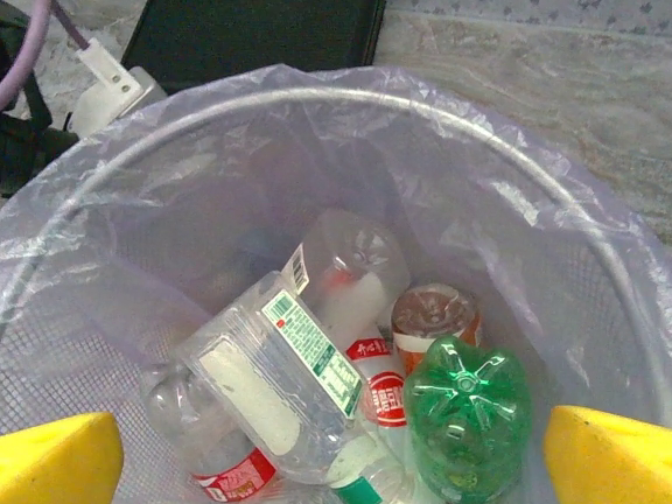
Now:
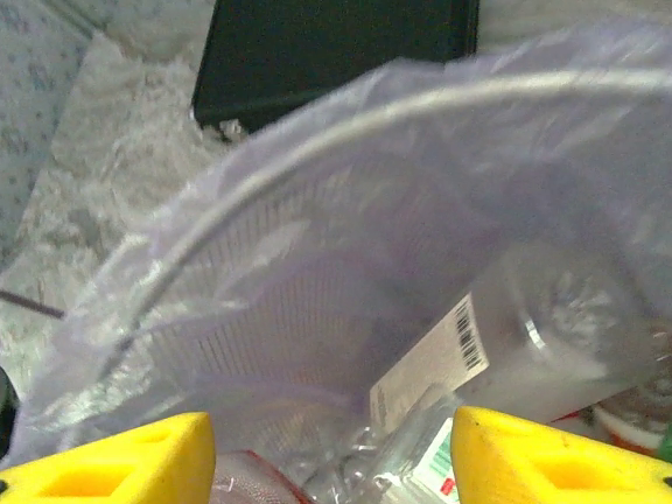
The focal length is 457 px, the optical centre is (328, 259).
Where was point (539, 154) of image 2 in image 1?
[356, 135]
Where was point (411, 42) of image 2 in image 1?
[317, 64]
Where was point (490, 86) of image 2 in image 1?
[331, 89]
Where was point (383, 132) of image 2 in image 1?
[269, 104]
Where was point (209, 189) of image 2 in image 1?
[152, 117]
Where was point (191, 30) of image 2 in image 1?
[123, 7]
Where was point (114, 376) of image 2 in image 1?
[55, 235]
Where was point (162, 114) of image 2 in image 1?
[81, 78]
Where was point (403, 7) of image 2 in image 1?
[315, 35]
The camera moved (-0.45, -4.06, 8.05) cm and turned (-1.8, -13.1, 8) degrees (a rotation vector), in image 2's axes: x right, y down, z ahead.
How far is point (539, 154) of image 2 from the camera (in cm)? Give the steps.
Match in image 1: (356, 135)
Lens distortion: small
Corrected for the turn = (356, 135) rotated by (1.8, 13.1, -8) degrees = (445, 104)
Shift in x = 445 - 539 = -94 px
Pixels from centre = 445 - 328 = 117 px
Depth = (focal length * move right - pixels from centre * move ahead) / shift = (457 * (-0.45) - 117 * 8.05) / (-94) = (-205.65 - 941.85) / (-94) = -1147.5 / (-94) = 12.2 cm
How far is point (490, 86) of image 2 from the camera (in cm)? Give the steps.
Match in image 1: (331, 89)
Lens distortion: small
Corrected for the turn = (331, 89) rotated by (1.8, 13.1, -8) degrees = (412, 62)
Shift in x = 412 - 490 = -78 px
Pixels from centre = 412 - 328 = 84 px
Depth = (focal length * move right - pixels from centre * move ahead) / shift = (457 * (-0.45) - 84 * 8.05) / (-78) = (-205.65 - 676.2) / (-78) = -881.85 / (-78) = 11.3 cm
